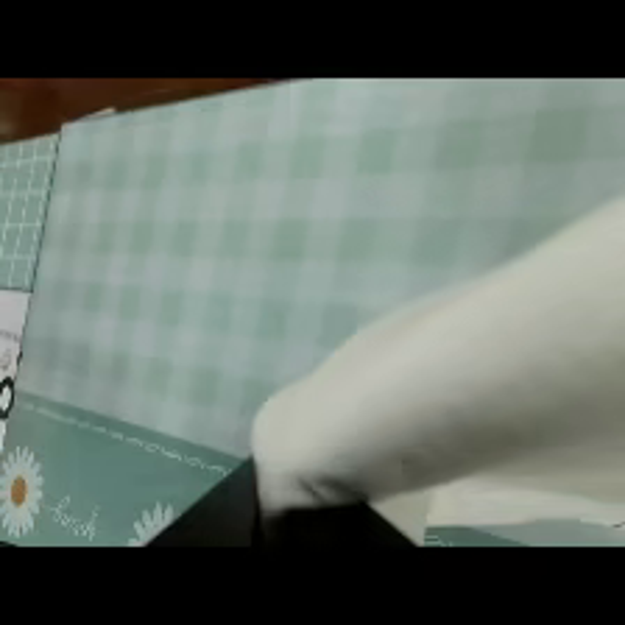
(1) Given point (313, 299) and point (104, 383), return the one farther from the camera.
Solution: Point (104, 383).
(2) Which is nearest the camera out of point (272, 258) and point (509, 96)?
Solution: Point (509, 96).
(3) Tell me how far into the scene point (59, 313) sits, measured from the camera.
Solution: 874 mm.
(4) Does point (260, 238) fall at a range of less than 450 mm from the camera? Return a boolean.
Solution: False
(5) Distance from point (59, 313) to point (104, 383)?
Solution: 144 mm.
(6) What is the Euclidean distance between point (509, 96) and point (313, 299)?
Solution: 232 mm.
(7) So how far away from us is point (230, 224) in this picture?
Solution: 679 mm.
